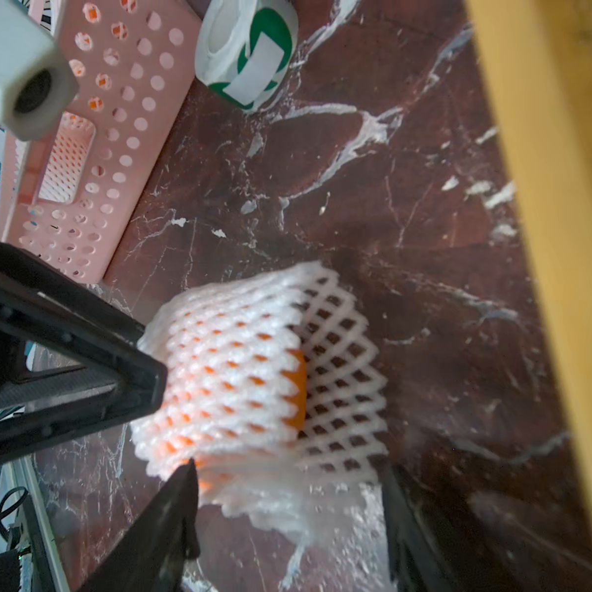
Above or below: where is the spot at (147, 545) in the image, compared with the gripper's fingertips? below
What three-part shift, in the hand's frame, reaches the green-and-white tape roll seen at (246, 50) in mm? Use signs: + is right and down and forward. (-20, -112, 120)
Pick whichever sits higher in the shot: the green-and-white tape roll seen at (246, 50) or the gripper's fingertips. the green-and-white tape roll seen at (246, 50)
